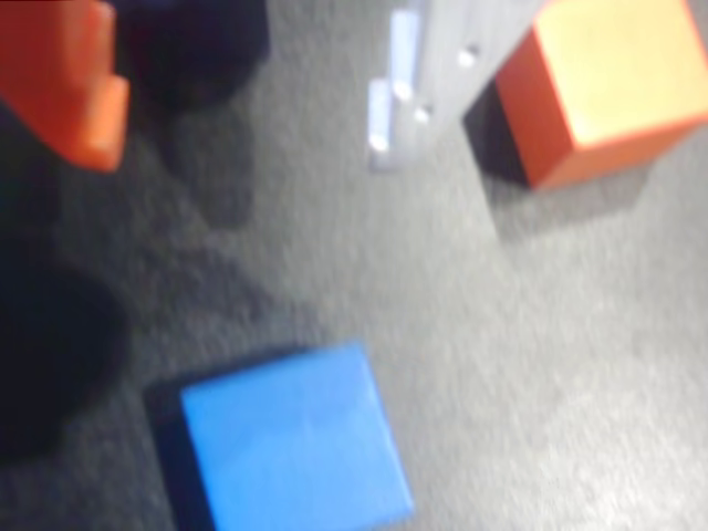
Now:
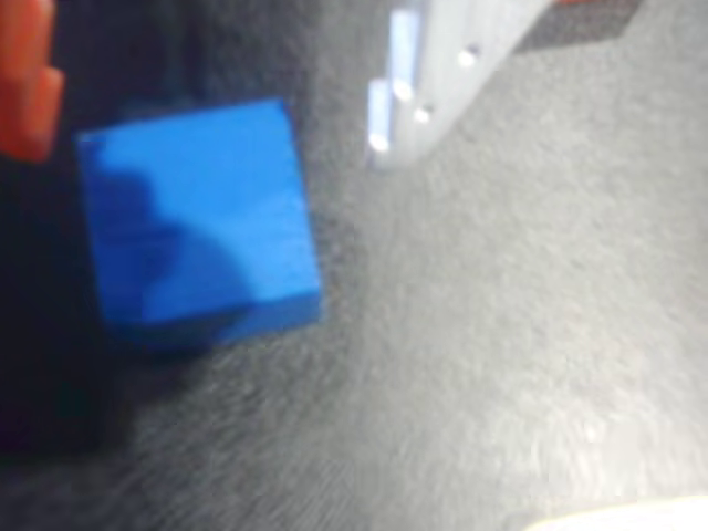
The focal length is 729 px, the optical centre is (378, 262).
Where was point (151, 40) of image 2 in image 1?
[209, 251]
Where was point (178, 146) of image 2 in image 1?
[273, 395]
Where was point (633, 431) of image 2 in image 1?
out of view
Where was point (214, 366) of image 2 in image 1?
out of view
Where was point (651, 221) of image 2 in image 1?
[675, 379]
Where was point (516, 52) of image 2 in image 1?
[543, 232]
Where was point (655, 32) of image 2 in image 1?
[664, 198]
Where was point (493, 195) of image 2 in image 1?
[535, 370]
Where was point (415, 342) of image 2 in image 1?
[479, 512]
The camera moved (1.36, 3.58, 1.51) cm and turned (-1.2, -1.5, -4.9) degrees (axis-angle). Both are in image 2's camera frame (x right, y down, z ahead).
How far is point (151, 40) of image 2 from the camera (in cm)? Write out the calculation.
Match in image 1: (209, 251)
Lens distortion: too large to triangulate
Estimated depth ≈ 14.1 cm
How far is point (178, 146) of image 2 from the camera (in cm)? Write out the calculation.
Match in image 1: (273, 395)
Lens distortion: small
Without the rotation = (273, 395) rotated by (1.2, 1.5, 4.9) degrees = (282, 370)
Shift in y = 370 − 146 = 224 px
Pixels from centre = 370 − 262 = 108 px
Depth = (focal length × move down − pixels from centre × move ahead) ÷ shift = (729 × 3.58 − 108 × 1.51) ÷ 224 = (2609.82 − 163.08) ÷ 224 = 2446.74 ÷ 224 = 10.9 cm
